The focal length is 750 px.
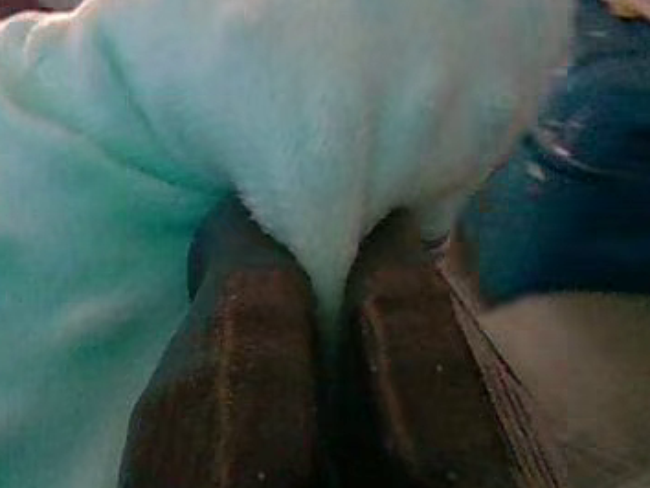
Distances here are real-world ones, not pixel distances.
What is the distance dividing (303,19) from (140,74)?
0.082 ft

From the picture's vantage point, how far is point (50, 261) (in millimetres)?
95

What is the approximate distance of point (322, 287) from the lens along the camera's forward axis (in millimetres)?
75

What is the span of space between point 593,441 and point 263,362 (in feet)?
1.720

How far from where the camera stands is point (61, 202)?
0.098m

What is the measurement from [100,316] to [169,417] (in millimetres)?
37

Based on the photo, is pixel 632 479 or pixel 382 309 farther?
pixel 632 479

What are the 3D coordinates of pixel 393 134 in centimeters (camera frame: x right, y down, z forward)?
(0.8, -1.2, 8.6)

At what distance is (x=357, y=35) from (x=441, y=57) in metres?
0.012

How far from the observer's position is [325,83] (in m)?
0.085

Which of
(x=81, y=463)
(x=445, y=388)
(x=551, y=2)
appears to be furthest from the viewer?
(x=551, y=2)

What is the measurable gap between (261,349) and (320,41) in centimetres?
4.2

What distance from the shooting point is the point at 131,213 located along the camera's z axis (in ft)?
0.324

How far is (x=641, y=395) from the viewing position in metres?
0.539

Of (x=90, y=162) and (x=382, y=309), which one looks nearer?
(x=382, y=309)

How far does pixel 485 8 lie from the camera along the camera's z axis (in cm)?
10.3

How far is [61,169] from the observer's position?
10.0cm

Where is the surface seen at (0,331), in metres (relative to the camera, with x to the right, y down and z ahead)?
(-0.040, 0.011, 0.090)

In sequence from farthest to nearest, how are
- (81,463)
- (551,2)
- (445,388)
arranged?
(551,2) > (81,463) > (445,388)

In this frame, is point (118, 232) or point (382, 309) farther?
point (118, 232)

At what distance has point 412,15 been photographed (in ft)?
0.310

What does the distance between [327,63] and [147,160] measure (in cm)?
2.9

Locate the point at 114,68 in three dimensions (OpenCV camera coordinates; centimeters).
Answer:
(-3.0, -2.5, 10.3)
